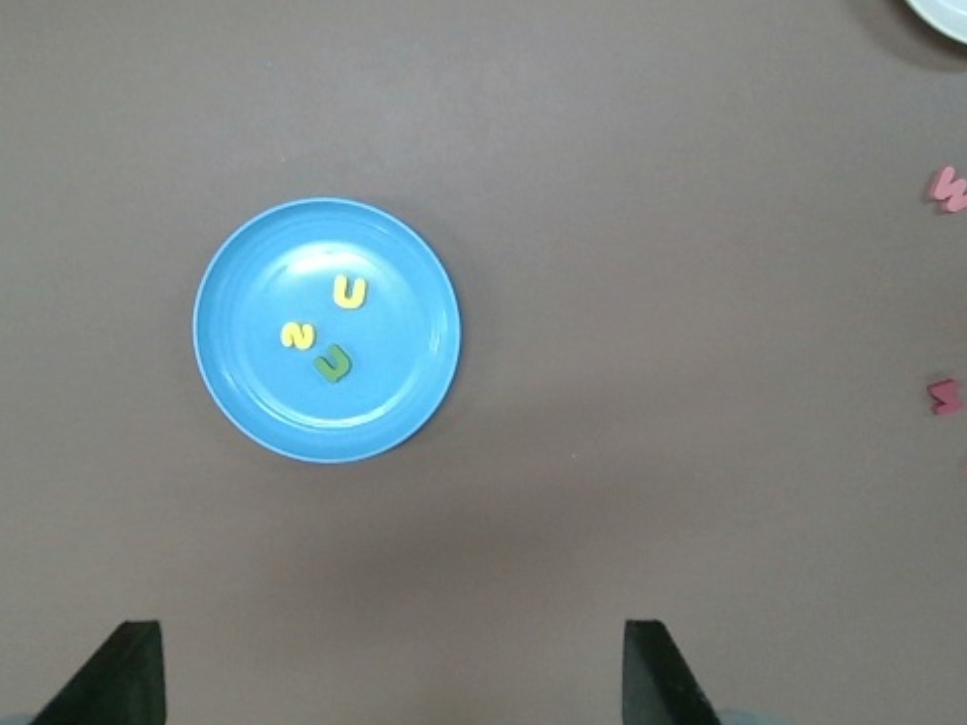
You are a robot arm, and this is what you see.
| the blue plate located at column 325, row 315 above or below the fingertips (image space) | Above |
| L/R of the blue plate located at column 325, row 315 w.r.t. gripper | Left |
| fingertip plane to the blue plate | 432 mm |
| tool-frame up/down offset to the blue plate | Up by 46 mm |
